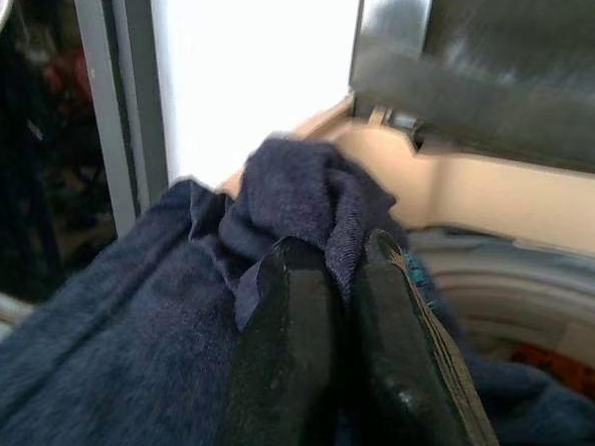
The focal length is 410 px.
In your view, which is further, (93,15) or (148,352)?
(93,15)

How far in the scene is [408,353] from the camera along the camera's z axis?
6.0 centimetres

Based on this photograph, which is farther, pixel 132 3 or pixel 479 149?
pixel 132 3

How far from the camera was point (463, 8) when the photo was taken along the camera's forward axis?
0.954 ft

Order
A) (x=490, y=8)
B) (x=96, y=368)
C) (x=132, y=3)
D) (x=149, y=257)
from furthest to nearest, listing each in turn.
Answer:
(x=132, y=3) > (x=490, y=8) > (x=149, y=257) > (x=96, y=368)

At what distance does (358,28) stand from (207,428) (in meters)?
0.315

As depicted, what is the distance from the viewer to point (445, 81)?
311mm

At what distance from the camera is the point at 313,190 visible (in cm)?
10.0

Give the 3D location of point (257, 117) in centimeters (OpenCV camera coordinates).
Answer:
(-5.5, -14.8, 56.6)

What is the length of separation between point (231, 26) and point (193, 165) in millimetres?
207

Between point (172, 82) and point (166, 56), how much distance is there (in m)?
0.034

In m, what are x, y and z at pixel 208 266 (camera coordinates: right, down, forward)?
(-0.026, 0.013, 0.119)

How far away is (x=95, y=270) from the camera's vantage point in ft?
0.402

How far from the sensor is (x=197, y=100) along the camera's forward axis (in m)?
0.576

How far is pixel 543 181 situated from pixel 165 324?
32.8cm

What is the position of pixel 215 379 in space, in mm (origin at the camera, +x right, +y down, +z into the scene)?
(-18, 34, 90)

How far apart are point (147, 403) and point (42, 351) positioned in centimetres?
3.2

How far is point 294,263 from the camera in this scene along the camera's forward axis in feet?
0.253

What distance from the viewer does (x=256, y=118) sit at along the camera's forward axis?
0.567m

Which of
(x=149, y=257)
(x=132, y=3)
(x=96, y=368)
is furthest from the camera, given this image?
(x=132, y=3)

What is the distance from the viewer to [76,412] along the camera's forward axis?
0.085m

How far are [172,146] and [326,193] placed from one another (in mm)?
569
